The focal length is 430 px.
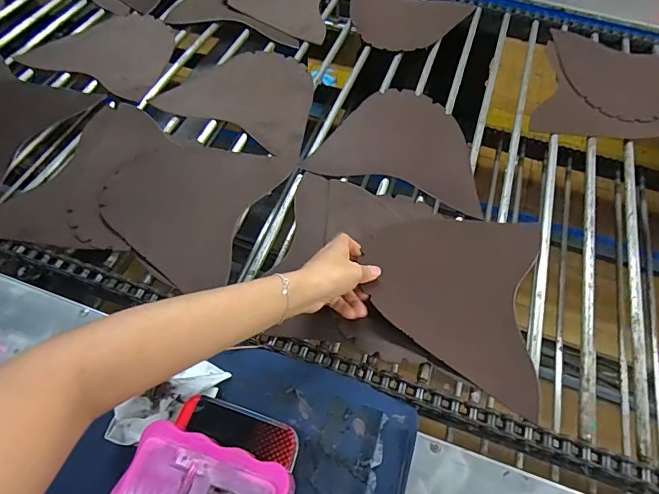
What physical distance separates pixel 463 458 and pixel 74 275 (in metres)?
0.481

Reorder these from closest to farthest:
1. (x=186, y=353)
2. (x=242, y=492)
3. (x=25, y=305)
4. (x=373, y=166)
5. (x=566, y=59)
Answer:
(x=242, y=492), (x=186, y=353), (x=25, y=305), (x=373, y=166), (x=566, y=59)

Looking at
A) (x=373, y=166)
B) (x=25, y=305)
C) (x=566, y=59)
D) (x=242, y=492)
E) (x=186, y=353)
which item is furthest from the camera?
(x=566, y=59)

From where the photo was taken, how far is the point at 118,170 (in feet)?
1.936

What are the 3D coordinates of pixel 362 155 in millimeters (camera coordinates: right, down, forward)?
(49, -139, 654)

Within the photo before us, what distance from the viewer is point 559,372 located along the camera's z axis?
428 millimetres

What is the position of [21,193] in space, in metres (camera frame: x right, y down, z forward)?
(-0.407, -0.070, 0.557)

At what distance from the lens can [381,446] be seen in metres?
0.416

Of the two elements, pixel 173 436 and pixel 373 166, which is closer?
pixel 173 436

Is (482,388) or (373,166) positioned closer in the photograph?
(482,388)

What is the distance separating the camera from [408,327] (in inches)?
19.86

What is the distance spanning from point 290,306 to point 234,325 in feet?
0.214

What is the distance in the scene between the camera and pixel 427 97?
72.4 cm

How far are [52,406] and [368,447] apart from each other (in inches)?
10.98

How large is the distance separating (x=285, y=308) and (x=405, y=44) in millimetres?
626

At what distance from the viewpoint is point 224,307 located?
34.1cm

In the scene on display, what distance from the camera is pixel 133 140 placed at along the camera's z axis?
62.1cm

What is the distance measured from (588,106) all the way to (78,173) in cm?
81.0

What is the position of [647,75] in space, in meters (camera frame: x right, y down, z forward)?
(0.574, -0.310, 0.797)

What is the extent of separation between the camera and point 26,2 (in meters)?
0.824

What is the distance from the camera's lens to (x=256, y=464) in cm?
28.9

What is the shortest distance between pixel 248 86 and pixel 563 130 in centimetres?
52.4

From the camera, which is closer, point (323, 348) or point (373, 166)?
point (323, 348)
